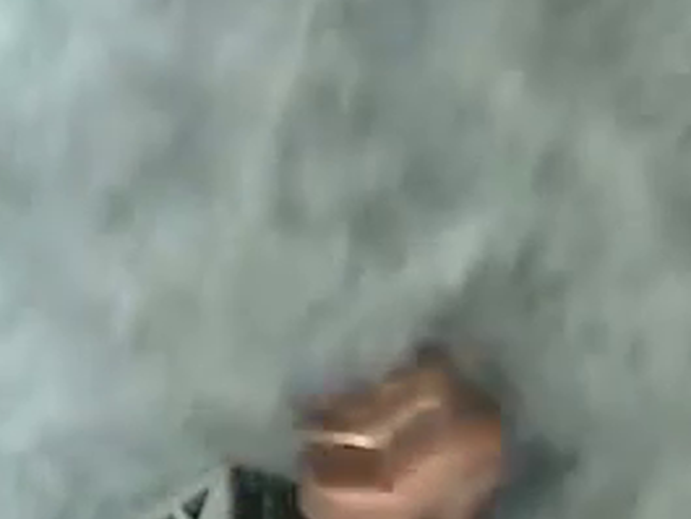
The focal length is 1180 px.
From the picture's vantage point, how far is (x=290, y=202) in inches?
4.24

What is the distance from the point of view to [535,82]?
0.106 metres

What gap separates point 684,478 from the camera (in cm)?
12.0

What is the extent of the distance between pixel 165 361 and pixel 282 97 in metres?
0.027

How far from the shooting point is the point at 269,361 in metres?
0.110

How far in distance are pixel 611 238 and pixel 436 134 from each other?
0.062 ft

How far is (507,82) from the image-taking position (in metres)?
0.105

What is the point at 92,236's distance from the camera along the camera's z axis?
0.108 m

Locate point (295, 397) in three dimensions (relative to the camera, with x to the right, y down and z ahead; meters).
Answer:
(-0.005, 0.013, 0.111)

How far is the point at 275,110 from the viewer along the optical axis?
4.15 inches

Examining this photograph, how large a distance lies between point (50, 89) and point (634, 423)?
64 mm

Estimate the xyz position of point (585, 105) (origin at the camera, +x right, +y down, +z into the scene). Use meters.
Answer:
(0.021, -0.014, 0.106)

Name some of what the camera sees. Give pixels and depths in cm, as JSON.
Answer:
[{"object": "bolt", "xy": [389, 455], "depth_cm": 10.6}]

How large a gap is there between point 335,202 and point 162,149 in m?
0.016

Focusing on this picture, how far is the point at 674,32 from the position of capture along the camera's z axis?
0.105 meters
